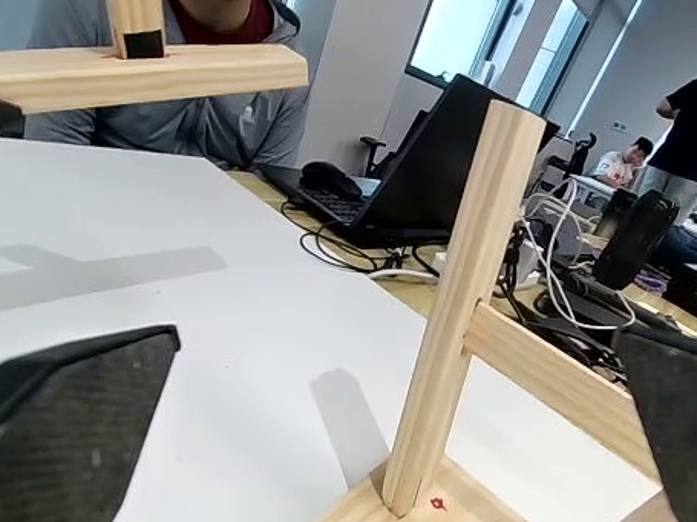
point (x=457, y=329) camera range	22.0 cm
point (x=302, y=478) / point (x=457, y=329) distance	13.4 cm
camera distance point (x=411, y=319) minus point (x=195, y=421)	21.5 cm
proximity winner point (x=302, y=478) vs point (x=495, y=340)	point (x=495, y=340)
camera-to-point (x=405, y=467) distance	23.3 cm
